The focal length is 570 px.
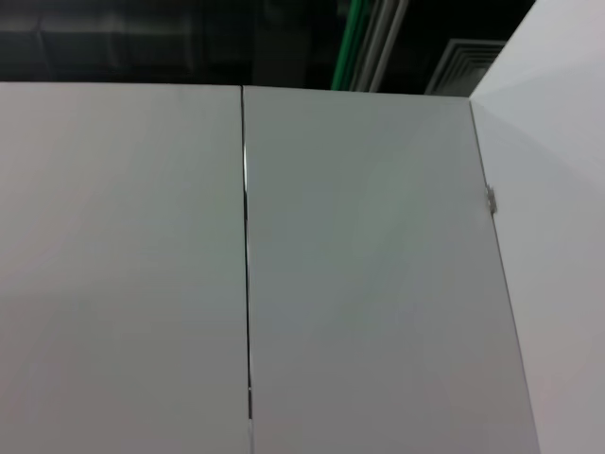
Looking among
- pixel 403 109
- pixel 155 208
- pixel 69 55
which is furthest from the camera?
pixel 69 55

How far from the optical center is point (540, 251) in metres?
0.824

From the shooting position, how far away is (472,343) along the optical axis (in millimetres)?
851

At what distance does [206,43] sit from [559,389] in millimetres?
2634

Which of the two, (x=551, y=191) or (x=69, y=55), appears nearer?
(x=551, y=191)

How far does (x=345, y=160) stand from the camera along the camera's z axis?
93.4 centimetres

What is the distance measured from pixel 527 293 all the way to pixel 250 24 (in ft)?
7.880

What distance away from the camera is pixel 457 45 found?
10.385 feet

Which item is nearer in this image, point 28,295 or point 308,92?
point 28,295

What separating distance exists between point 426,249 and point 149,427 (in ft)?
1.557

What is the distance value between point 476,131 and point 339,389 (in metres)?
0.513

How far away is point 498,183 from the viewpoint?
3.073 ft

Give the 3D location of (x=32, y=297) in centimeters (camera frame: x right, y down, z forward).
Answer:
(-36.8, 9.2, 76.8)

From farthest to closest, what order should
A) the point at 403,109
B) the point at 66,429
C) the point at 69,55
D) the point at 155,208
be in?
the point at 69,55 > the point at 403,109 > the point at 155,208 > the point at 66,429

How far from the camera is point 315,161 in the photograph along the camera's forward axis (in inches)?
36.33

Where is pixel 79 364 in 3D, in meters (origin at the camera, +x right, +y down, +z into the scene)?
(-0.296, 0.176, 0.745)

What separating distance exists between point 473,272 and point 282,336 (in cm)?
31.9

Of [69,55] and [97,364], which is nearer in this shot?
[97,364]

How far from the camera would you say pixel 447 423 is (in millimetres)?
799

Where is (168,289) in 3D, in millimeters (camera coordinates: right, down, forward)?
(-196, 86, 802)

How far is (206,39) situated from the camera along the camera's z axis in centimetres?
295.3

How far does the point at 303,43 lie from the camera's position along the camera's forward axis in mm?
3009

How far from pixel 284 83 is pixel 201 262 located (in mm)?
2583
